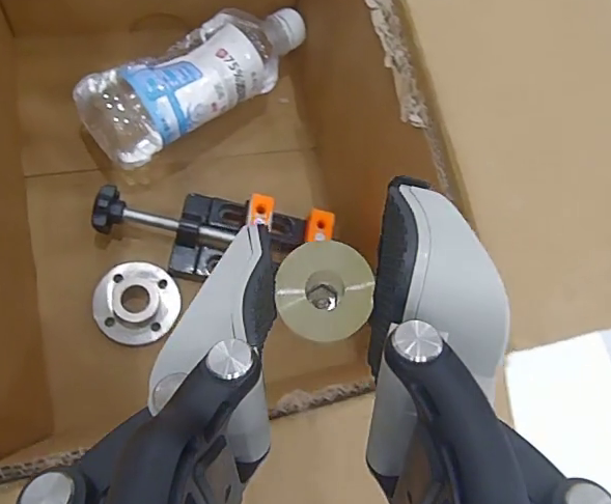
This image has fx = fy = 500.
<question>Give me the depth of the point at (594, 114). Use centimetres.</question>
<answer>25.2 cm from the camera.</answer>
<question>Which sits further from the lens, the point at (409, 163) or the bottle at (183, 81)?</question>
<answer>My answer is the bottle at (183, 81).</answer>
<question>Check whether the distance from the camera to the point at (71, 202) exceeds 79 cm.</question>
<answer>nope</answer>
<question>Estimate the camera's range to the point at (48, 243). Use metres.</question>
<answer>0.348 m from the camera.</answer>
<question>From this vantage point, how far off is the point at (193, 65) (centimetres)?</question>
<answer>I'd say 33.1 cm.</answer>
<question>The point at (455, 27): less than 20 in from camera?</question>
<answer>yep</answer>
